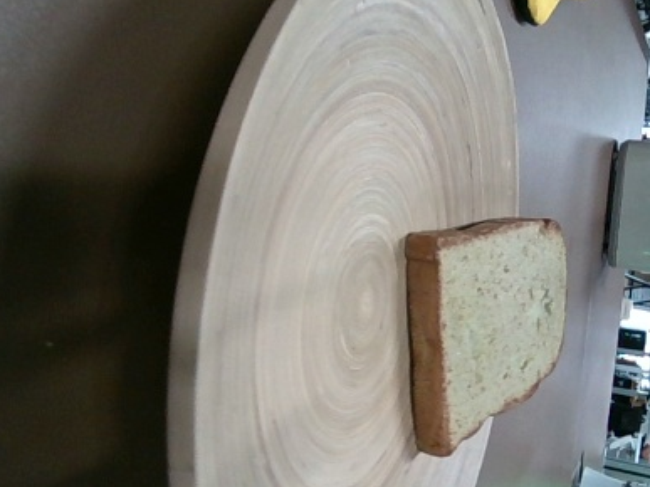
What distance separates point x=32, y=355 from the camera?
(A) 2.2 cm (B) 4.3 cm (C) 8.3 cm (D) 16.0 cm
Answer: D
I'd like the distance from the camera to point x=380, y=214.
(A) 126.9 cm (B) 61.0 cm (C) 14.1 cm (D) 29.3 cm
Answer: D
Which is further into the scene, point x=303, y=214 or the bread at x=492, y=326?
(A) point x=303, y=214 (B) the bread at x=492, y=326
Answer: B
How far off is point x=197, y=12 from whoever took this picture?
(A) 34.4 cm (B) 20.0 cm (C) 59.3 cm
Answer: B
How far away does point x=83, y=286 sit from the point where this was shot?
(A) 9.7 cm (B) 30.1 cm (C) 17.1 cm
Answer: C
How far is point x=153, y=7 from where the picture was taken?
(A) 18.5 cm (B) 12.9 cm
Answer: A
